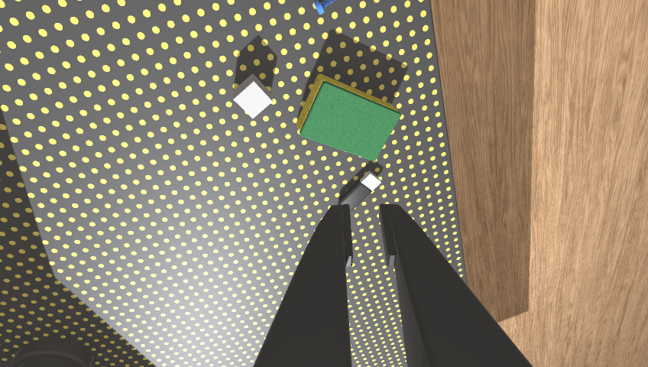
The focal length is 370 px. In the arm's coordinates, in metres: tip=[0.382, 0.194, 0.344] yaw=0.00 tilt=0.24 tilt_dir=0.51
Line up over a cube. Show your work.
Cube: at (252, 95)
Where the gripper would land: (278, 34)
Gap right in the picture: about -0.031 m
Gap up in the picture: about -0.046 m
Picture right, in the arm's axes = (cos(yaw), sin(yaw)) = (cos(0.00), sin(0.00)) = (1.000, 0.000)
Picture up, in the arm's axes = (-sin(yaw), cos(yaw)) = (0.000, 1.000)
Move = gap right * picture right + gap up * picture up = -0.031 * (1.000, 0.000) + (-0.046) * (0.000, 1.000) = (-0.031, -0.046) m
Goal = tip + move = (0.382, 0.194) + (-0.031, -0.046) = (0.351, 0.148) m
Distance to move = sqrt((-0.031)^2 + (-0.046)^2) = 0.055 m
Lined up to begin with (within 0.02 m)? 0.055 >= 0.02, so no
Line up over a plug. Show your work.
Plug: at (359, 190)
Where the gripper would land: (278, 34)
Gap right in the picture: about 0.078 m
Gap up in the picture: about -0.175 m
Picture right, in the arm's axes = (cos(yaw), sin(yaw)) = (cos(0.00), sin(0.00)) = (1.000, 0.000)
Picture up, in the arm's axes = (-sin(yaw), cos(yaw)) = (0.000, 1.000)
Move = gap right * picture right + gap up * picture up = 0.078 * (1.000, 0.000) + (-0.175) * (0.000, 1.000) = (0.078, -0.175) m
Goal = tip + move = (0.382, 0.194) + (0.078, -0.175) = (0.460, 0.019) m
Distance to move = sqrt(0.078^2 + (-0.175)^2) = 0.192 m
Lined up to begin with (within 0.02 m)? 0.192 >= 0.02, so no
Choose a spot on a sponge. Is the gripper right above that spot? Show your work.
Sponge: at (347, 118)
Where the gripper would land: (278, 34)
Gap right in the picture: about 0.057 m
Gap up in the picture: about -0.075 m
Picture right, in the arm's axes = (cos(yaw), sin(yaw)) = (cos(0.00), sin(0.00)) = (1.000, 0.000)
Picture up, in the arm's axes = (-sin(yaw), cos(yaw)) = (0.000, 1.000)
Move = gap right * picture right + gap up * picture up = 0.057 * (1.000, 0.000) + (-0.075) * (0.000, 1.000) = (0.057, -0.075) m
Goal = tip + move = (0.382, 0.194) + (0.057, -0.075) = (0.439, 0.119) m
Distance to move = sqrt(0.057^2 + (-0.075)^2) = 0.094 m
Lined up (within 0.02 m)? 0.094 >= 0.02, so no
